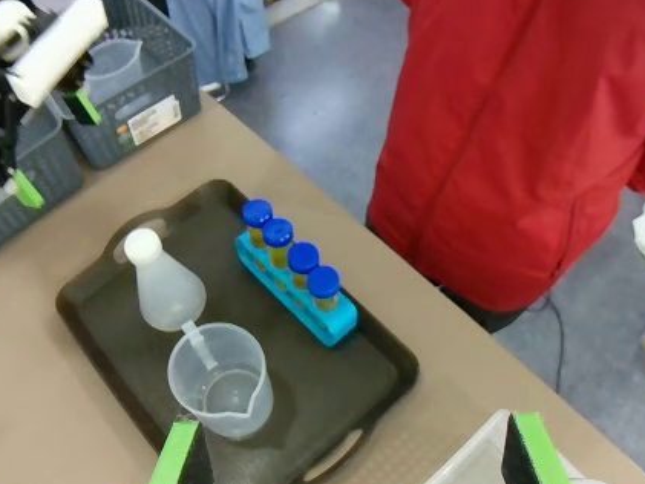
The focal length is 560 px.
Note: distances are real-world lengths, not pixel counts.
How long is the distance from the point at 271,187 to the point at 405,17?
2.026 meters

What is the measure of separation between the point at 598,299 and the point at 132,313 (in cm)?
149.1

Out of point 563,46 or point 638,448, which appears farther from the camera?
point 638,448

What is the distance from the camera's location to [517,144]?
1.809ft

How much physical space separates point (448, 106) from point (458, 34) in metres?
0.089

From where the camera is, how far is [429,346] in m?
0.642

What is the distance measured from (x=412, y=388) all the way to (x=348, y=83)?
1.830 metres

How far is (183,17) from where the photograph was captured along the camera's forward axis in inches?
71.80

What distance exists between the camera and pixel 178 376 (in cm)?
53.7

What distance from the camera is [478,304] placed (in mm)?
801

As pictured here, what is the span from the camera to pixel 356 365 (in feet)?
2.071

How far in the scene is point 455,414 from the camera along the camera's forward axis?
59.6 cm

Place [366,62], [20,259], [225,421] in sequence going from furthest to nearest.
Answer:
[366,62] > [20,259] > [225,421]

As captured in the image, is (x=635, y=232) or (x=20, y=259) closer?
(x=20, y=259)

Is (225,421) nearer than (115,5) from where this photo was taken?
Yes

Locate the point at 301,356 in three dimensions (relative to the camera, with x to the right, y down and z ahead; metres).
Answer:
(-0.026, 0.133, 0.639)

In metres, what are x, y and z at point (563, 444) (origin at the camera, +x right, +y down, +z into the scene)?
(0.274, 0.230, 0.564)

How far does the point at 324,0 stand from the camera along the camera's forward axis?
2573 millimetres

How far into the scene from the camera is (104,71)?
0.819m

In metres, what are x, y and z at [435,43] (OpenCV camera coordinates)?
(0.119, -0.212, 0.560)

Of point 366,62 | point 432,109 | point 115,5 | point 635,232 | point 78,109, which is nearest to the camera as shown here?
point 78,109

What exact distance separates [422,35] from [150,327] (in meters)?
0.469

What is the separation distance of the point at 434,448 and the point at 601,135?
0.375 meters
